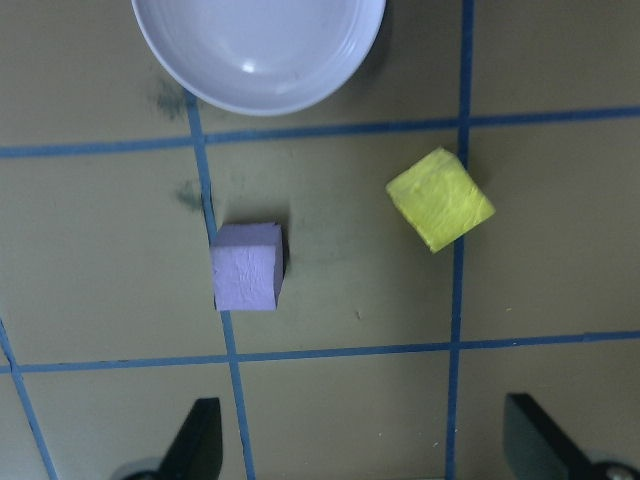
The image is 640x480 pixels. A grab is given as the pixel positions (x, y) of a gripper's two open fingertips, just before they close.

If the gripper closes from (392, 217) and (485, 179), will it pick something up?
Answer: Yes

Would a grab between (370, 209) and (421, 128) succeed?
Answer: No

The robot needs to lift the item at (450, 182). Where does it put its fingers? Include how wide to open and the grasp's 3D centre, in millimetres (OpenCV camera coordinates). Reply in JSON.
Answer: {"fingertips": [[398, 225], [475, 168]], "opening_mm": 81, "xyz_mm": [97, -35, 407]}

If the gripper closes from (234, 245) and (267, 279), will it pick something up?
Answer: No

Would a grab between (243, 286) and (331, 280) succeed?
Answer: No

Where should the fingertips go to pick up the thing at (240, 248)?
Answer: [[208, 265], [290, 264]]

